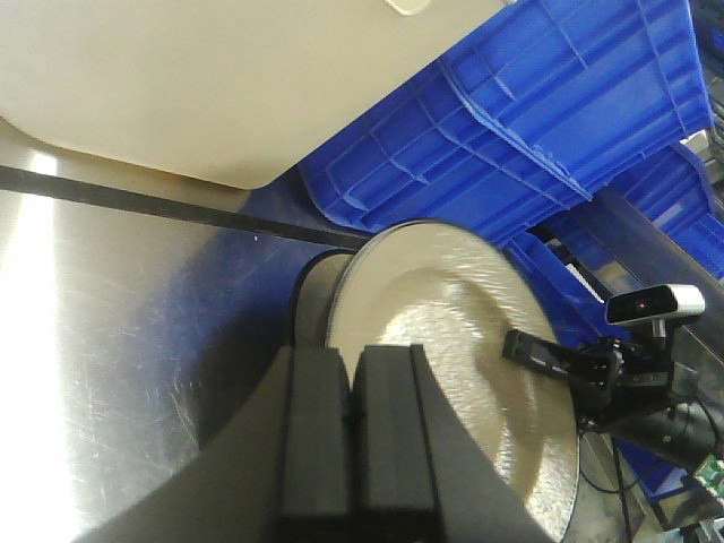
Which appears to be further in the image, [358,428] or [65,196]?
[65,196]

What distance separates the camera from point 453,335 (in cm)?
36.5

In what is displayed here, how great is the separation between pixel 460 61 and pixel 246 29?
0.647 feet

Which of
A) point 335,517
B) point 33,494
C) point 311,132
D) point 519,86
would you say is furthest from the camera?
point 519,86

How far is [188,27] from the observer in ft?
0.890

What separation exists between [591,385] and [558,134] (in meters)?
0.271

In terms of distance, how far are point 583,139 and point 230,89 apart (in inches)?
15.76

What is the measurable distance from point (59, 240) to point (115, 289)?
3.8 cm

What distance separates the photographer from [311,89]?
346mm

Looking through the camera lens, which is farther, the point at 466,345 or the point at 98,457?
the point at 466,345

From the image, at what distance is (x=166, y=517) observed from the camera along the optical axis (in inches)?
2.63

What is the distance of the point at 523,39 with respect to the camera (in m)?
0.410

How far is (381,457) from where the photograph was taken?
3.22 inches

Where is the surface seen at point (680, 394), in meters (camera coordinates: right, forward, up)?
(0.206, 0.352, -0.092)

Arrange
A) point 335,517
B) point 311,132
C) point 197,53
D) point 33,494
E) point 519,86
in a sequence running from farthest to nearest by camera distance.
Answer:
point 519,86 > point 311,132 > point 197,53 > point 33,494 > point 335,517

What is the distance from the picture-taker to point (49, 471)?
23.6cm

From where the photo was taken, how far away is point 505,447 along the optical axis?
37.9 centimetres

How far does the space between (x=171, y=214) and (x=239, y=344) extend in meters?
0.097

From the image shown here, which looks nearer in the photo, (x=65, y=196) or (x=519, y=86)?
(x=65, y=196)

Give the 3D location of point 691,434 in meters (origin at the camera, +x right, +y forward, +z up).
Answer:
(0.246, 0.406, -0.136)

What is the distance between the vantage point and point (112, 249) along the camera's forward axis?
12.60 inches

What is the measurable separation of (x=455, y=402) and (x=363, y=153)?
214 mm

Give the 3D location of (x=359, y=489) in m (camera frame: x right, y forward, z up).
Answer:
(0.001, 0.076, -0.033)
